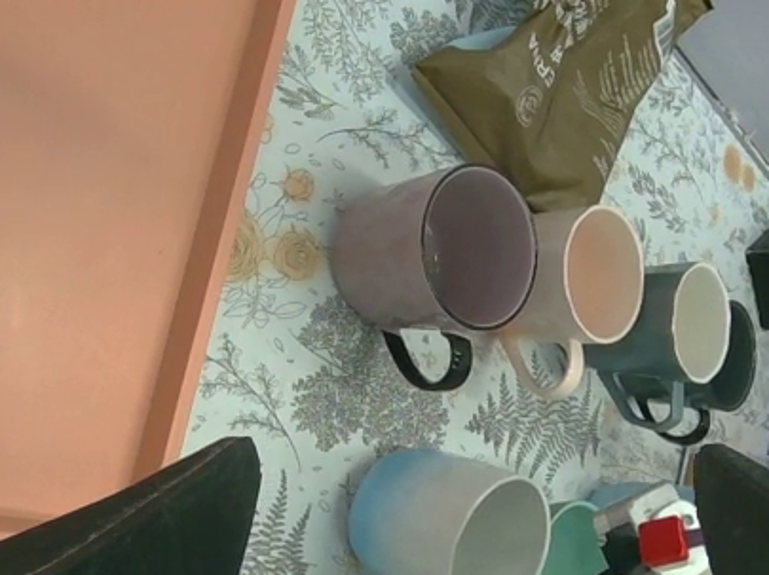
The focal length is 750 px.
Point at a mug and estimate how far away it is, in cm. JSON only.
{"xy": [392, 257], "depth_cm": 38.6}
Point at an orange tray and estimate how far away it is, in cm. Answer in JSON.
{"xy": [84, 55], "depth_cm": 32.1}
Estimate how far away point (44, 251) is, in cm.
31.2
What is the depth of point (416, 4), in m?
0.471
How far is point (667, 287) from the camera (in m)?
0.499
